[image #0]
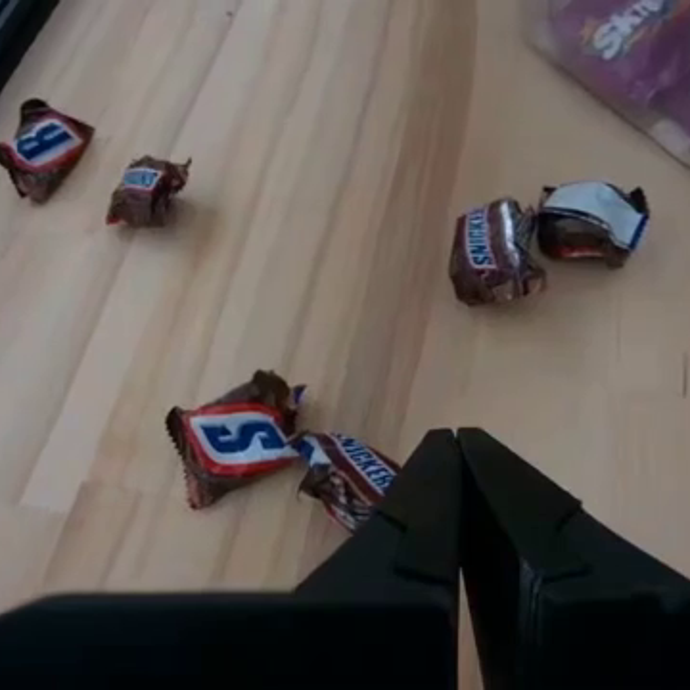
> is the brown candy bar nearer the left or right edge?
right
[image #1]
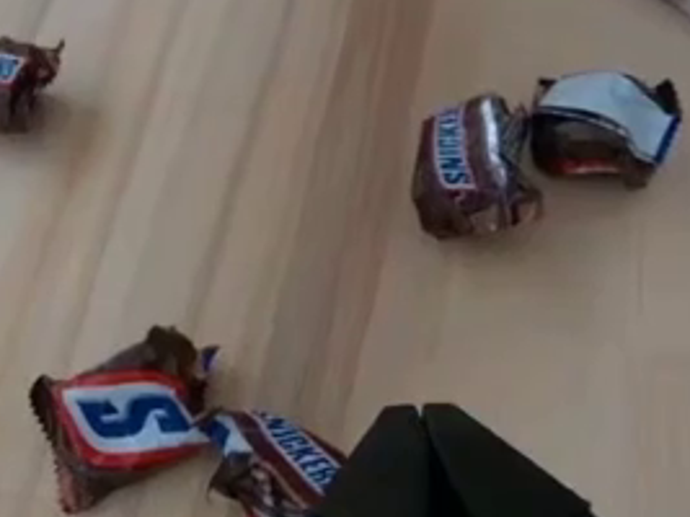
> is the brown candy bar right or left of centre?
right
